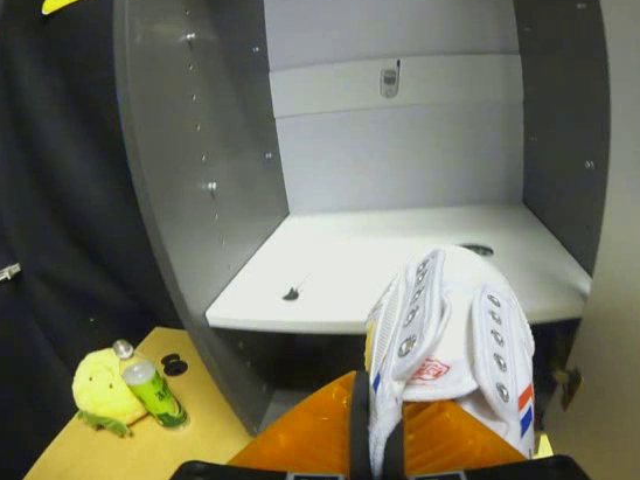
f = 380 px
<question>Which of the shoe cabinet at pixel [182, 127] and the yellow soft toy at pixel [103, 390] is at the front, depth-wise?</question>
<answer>The shoe cabinet.</answer>
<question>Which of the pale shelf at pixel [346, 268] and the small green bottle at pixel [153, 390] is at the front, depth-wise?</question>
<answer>The pale shelf.</answer>
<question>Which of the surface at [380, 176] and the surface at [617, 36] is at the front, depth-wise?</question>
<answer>The surface at [617, 36].</answer>
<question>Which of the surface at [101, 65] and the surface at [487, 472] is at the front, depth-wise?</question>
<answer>The surface at [487, 472].</answer>
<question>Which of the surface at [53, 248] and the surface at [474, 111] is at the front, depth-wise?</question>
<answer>The surface at [474, 111].</answer>
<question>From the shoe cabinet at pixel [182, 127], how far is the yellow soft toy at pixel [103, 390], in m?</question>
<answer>0.491 m.</answer>
